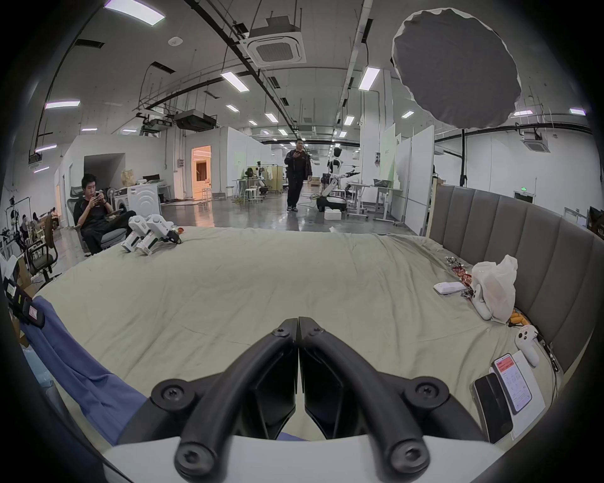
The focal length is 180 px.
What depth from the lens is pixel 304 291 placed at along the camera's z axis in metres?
0.484

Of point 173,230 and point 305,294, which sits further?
point 173,230

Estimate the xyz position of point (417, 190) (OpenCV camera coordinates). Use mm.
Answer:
(1904, -851, 2496)

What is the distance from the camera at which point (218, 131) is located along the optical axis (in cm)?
554.3

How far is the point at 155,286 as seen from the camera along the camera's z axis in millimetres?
431

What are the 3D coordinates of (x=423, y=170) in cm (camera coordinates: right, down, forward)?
(187.8, -110.5, 221.0)

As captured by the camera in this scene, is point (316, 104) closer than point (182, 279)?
No

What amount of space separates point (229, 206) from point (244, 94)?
4426 mm

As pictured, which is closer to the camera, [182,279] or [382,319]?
[382,319]

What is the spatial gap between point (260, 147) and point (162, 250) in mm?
7019

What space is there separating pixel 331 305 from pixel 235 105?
7.978 metres

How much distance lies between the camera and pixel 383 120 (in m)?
4.536

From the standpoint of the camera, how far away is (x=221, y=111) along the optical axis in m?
5.419

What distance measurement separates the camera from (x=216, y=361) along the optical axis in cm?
25.4

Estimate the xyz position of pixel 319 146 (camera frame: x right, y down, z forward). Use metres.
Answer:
(0.683, -3.759, 6.348)

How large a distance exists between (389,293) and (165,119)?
8.320 metres

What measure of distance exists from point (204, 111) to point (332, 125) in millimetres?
5202

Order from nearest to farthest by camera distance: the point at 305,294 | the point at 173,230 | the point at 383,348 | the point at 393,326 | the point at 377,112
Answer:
the point at 383,348, the point at 393,326, the point at 305,294, the point at 173,230, the point at 377,112

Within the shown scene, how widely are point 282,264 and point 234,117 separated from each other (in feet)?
25.825

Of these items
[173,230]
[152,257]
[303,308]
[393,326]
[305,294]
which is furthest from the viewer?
[173,230]

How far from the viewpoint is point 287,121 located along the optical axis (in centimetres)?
626.4

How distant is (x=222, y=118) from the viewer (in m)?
5.661

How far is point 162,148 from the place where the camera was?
5.051 metres
